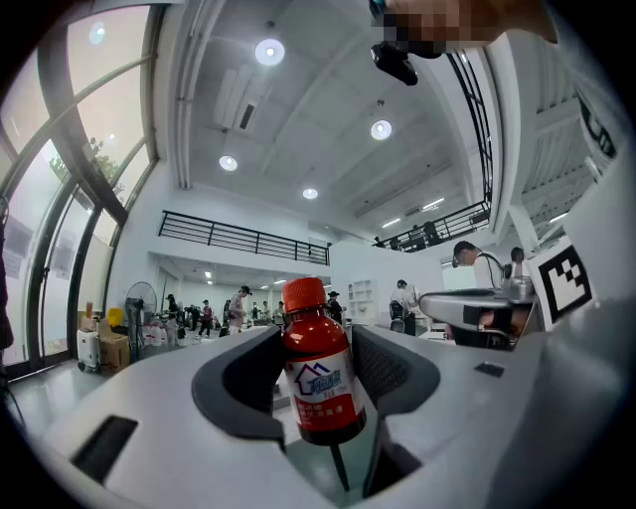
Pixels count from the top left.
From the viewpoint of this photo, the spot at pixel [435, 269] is 3.40 m away.
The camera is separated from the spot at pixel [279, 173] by 5.64 m.
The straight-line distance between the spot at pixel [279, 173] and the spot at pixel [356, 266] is 4.79 m.
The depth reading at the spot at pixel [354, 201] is 7.49 m.
